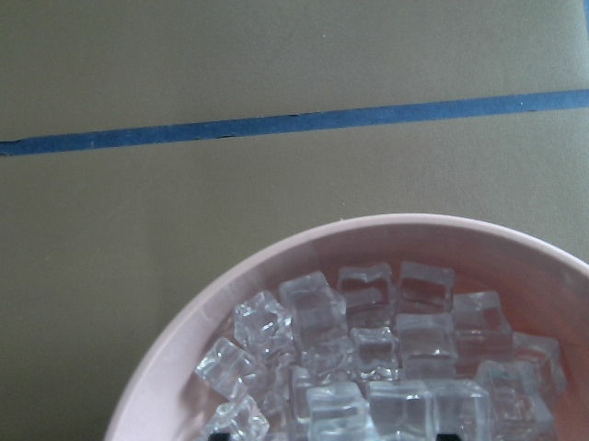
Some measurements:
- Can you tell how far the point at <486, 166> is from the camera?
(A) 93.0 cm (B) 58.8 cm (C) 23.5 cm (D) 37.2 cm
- C
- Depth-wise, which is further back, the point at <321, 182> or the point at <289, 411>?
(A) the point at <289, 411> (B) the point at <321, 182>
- B
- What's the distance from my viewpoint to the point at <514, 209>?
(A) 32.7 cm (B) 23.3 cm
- B
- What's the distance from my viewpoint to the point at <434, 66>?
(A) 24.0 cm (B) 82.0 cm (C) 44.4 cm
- A
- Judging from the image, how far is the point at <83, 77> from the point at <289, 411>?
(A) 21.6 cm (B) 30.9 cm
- A
